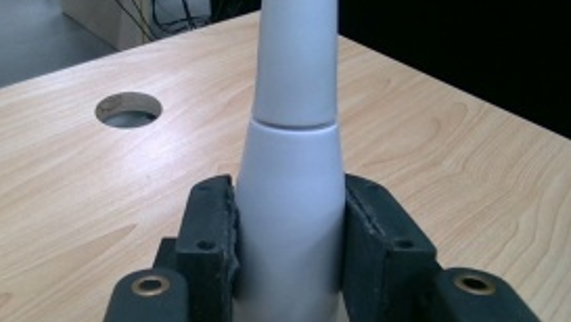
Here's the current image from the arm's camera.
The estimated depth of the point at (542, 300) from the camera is 25.1 cm.
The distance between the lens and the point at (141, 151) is 29.9 cm.
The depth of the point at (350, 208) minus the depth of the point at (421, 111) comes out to -29.2 cm.
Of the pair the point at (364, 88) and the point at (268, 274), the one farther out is the point at (364, 88).
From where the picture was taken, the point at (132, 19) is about 154.4 cm away.
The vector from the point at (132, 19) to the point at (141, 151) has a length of 140.2 cm.
